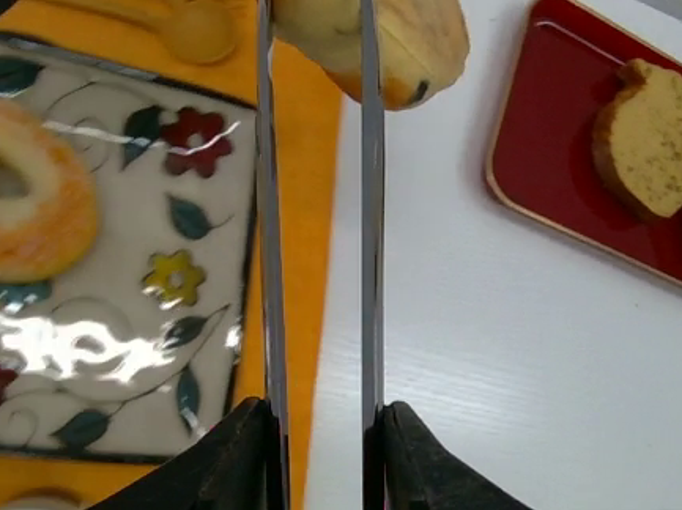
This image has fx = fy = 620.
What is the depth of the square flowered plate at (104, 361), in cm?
32.9
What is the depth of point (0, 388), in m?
0.312
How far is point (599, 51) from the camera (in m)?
0.463
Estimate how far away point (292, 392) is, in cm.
36.8
